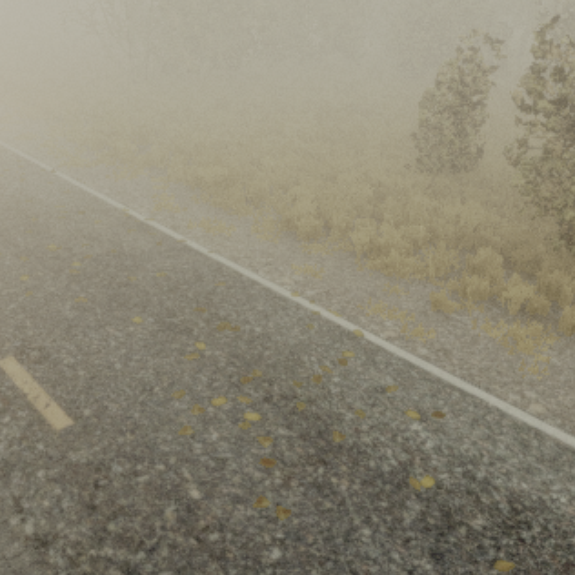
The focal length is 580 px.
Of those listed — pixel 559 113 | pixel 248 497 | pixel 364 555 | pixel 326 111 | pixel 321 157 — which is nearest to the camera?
pixel 364 555

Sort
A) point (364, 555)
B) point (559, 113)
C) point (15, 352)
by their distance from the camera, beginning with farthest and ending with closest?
point (559, 113), point (15, 352), point (364, 555)

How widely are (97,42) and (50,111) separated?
18.8m

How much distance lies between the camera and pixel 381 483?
16.6 feet

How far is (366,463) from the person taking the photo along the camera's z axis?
5.27 m

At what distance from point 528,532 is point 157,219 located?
831 centimetres

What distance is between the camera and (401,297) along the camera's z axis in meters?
8.59

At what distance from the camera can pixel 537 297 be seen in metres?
8.22

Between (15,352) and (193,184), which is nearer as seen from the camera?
(15,352)

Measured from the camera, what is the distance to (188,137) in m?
15.6

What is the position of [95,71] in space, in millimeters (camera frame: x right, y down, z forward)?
(-8246, -9205, 24944)

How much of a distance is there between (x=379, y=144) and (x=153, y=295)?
917 centimetres

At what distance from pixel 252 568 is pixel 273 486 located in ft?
2.67

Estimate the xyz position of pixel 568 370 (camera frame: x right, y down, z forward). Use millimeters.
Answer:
(3391, 1010, 7100)

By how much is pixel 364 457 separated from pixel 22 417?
10.9 feet

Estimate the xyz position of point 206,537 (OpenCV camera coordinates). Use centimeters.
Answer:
(-63, 194, 446)

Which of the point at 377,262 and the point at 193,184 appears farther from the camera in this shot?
the point at 193,184

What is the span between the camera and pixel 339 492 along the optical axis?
4931 millimetres

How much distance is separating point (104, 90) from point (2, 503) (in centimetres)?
2019

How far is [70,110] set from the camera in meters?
17.5

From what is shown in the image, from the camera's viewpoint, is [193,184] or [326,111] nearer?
[193,184]

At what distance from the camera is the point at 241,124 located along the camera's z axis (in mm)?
17494
